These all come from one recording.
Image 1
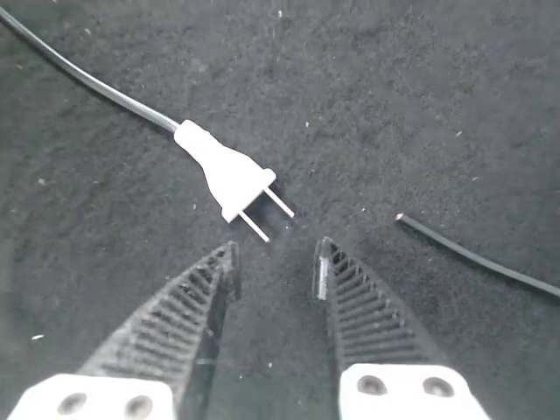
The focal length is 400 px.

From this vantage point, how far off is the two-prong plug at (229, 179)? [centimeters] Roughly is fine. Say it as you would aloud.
Fifteen centimetres
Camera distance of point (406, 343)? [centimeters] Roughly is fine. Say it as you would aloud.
Nine centimetres
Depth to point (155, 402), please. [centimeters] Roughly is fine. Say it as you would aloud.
Seven centimetres
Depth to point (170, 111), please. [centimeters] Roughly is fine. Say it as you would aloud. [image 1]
Sixteen centimetres
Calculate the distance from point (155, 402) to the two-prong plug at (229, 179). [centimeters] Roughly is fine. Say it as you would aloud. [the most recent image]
Nine centimetres
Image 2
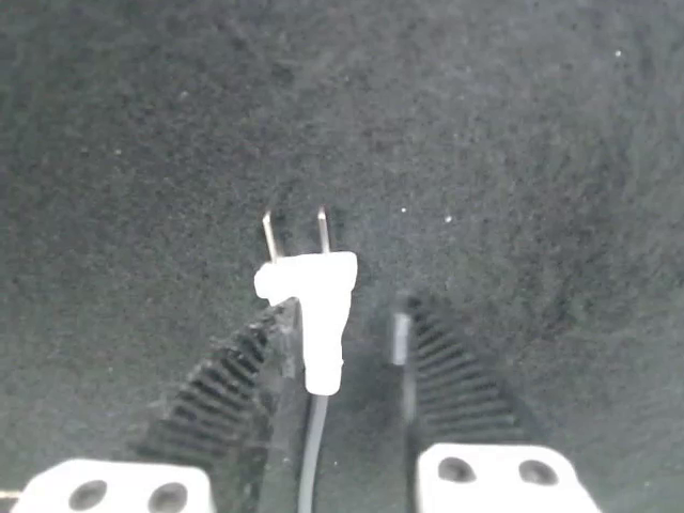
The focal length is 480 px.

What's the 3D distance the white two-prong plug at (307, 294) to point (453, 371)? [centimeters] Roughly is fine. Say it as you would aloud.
Four centimetres
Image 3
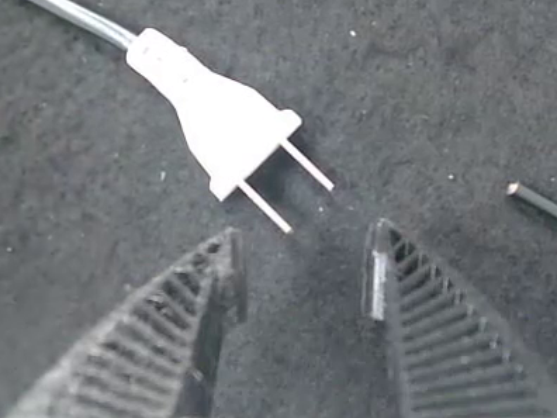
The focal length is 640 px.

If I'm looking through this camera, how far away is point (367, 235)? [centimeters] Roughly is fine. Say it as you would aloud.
Fourteen centimetres
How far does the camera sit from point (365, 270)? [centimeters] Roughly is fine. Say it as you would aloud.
Fourteen centimetres
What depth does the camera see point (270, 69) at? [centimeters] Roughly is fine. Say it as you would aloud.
Fourteen centimetres
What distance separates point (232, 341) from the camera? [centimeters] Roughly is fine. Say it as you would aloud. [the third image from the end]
Fifteen centimetres
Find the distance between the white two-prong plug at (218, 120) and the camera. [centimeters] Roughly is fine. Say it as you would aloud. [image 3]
Fourteen centimetres
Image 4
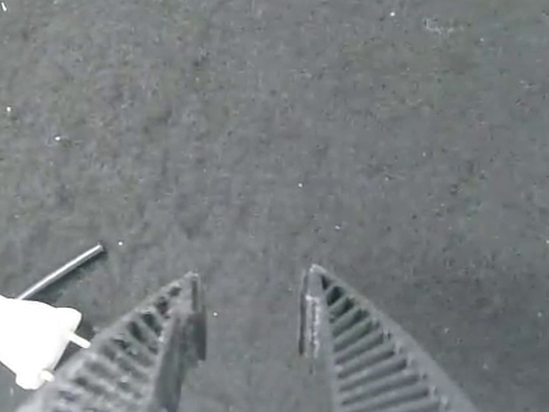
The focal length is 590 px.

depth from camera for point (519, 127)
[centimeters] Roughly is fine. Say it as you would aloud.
Eighteen centimetres
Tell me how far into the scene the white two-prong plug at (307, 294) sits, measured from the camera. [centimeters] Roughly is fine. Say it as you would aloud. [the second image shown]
Twelve centimetres
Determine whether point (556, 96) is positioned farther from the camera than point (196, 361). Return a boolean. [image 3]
True
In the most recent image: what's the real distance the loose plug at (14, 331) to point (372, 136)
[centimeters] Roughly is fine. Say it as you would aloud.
Twelve centimetres
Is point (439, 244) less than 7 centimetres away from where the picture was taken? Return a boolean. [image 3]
False
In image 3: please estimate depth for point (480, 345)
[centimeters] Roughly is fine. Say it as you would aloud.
Ten centimetres
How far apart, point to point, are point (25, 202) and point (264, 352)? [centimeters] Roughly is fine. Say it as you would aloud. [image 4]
Nine centimetres
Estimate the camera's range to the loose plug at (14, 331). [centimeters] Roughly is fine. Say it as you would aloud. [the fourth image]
Seventeen centimetres
